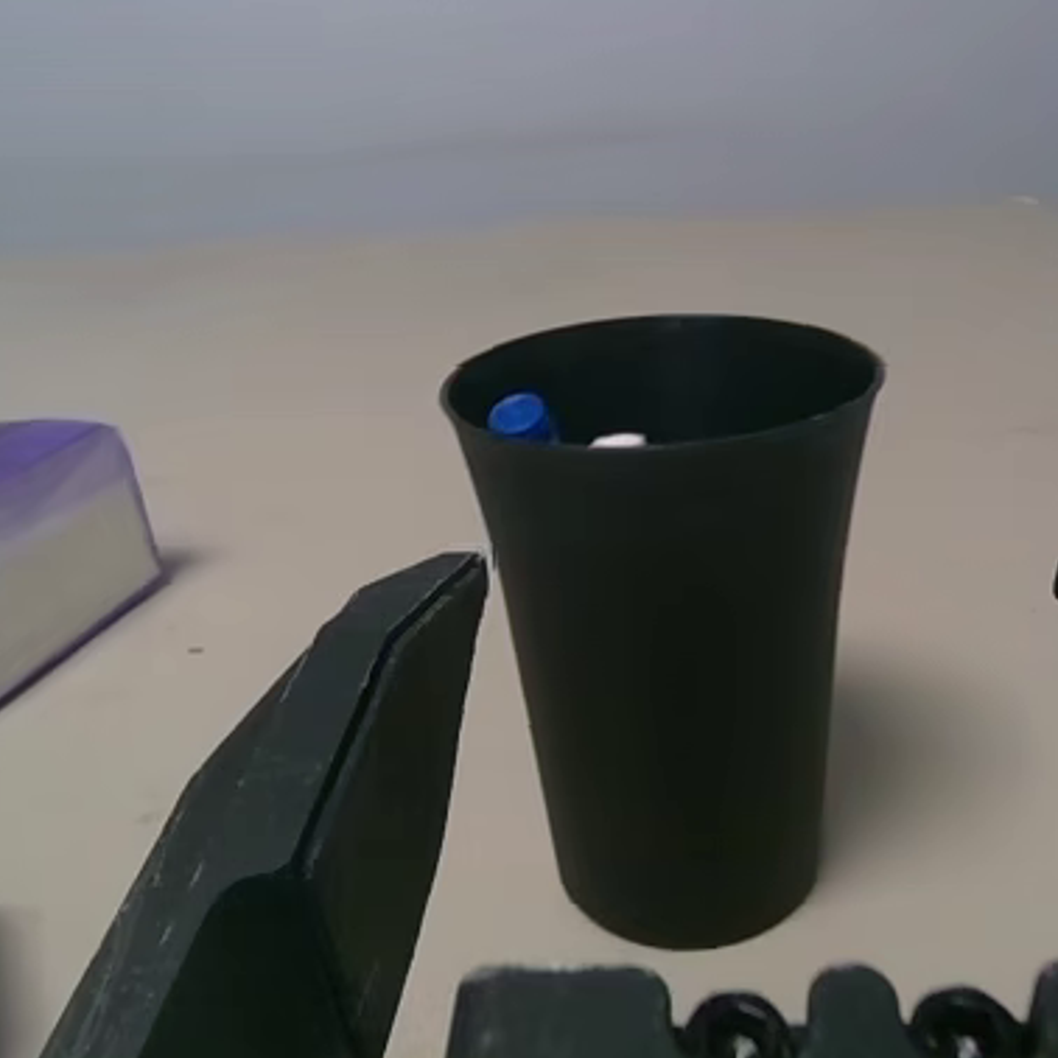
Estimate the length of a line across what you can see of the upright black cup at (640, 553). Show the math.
True span ≈ 13.1 cm
Edges: (592, 920), (671, 318)
Span in pixels = sqrt((671 - 592)^2 + (920 - 318)^2) = 607 px
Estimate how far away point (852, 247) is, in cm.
89.5
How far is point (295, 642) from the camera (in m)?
0.355
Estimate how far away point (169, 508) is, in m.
0.462
